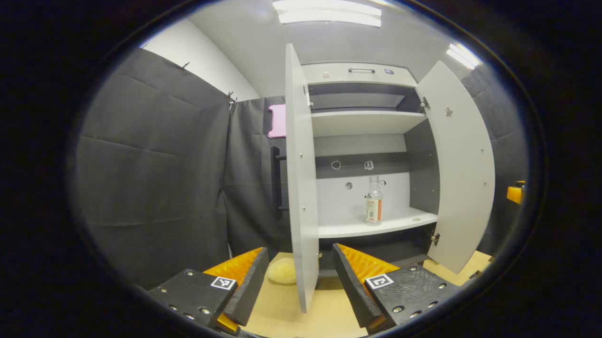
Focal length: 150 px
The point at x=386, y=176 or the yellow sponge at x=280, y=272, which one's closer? The yellow sponge at x=280, y=272 is closest.
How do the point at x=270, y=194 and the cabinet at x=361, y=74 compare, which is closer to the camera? The cabinet at x=361, y=74, I think.
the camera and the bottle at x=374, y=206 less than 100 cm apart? yes
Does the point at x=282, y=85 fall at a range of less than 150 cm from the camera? no
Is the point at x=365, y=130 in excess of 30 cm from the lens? yes
